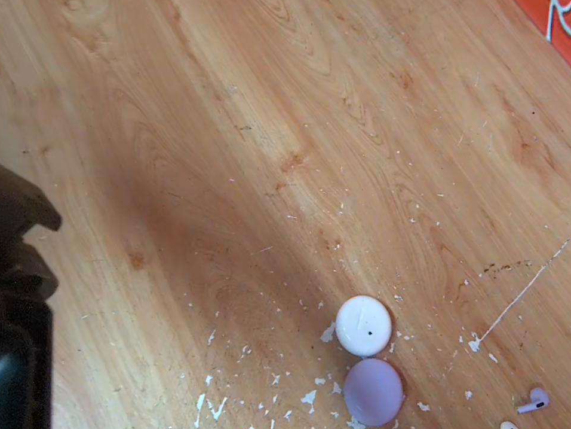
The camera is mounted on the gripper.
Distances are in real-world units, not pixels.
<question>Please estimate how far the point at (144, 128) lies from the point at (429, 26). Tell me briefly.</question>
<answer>Around 37.6 cm.</answer>
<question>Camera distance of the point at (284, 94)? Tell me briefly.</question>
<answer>Depth: 46.0 cm.</answer>
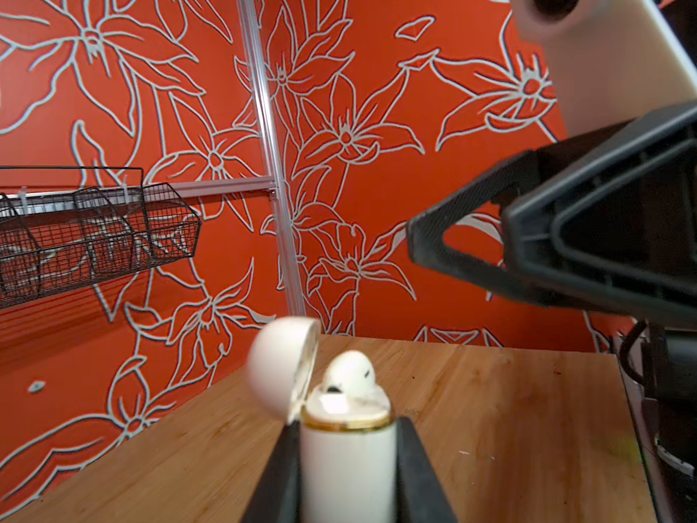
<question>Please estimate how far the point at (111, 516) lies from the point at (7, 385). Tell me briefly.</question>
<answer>Around 24.1 cm.</answer>
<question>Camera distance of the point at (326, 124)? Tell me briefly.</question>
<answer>Depth: 87.9 cm.</answer>
